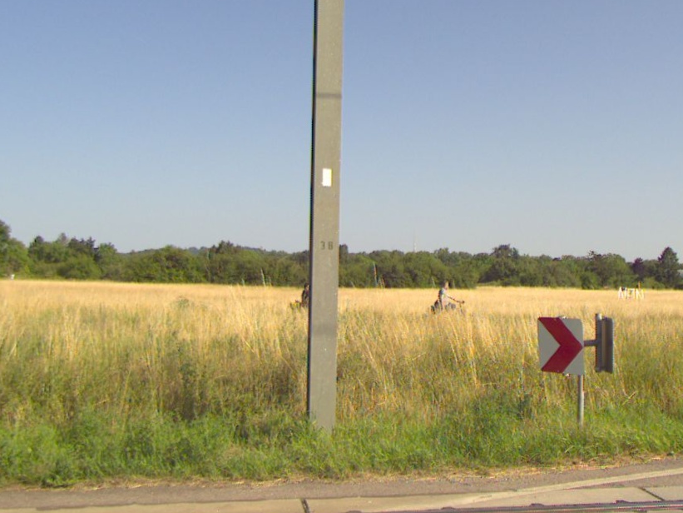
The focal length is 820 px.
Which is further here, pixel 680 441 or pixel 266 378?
pixel 266 378

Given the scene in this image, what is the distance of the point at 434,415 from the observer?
7.82 m

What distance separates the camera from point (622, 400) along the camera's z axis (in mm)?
8932

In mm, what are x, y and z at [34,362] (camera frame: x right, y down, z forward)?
(-2915, 970, 7932)

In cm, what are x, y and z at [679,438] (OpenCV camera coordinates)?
(311, 161, 734)

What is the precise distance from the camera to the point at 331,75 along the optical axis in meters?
7.03

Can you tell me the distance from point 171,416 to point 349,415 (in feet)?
5.46

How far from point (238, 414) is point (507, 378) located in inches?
120

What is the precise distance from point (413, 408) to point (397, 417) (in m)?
0.34

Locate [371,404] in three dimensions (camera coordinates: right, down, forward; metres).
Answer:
(0.29, 1.36, 7.84)

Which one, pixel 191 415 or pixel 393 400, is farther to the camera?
pixel 393 400

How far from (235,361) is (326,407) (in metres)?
1.86

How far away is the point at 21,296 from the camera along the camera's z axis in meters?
20.2

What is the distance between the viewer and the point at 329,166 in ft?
22.8

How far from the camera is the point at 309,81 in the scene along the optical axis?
695 cm

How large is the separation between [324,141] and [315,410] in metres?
2.18

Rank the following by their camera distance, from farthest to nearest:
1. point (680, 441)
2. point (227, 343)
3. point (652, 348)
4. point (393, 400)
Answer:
point (652, 348) → point (227, 343) → point (393, 400) → point (680, 441)

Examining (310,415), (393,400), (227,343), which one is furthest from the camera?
(227,343)

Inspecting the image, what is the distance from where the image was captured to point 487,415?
7.20 metres

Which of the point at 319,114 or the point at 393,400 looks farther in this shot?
the point at 393,400

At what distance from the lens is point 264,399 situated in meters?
8.09

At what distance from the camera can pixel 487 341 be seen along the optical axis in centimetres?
962

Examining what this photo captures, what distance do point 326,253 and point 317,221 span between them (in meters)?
0.28
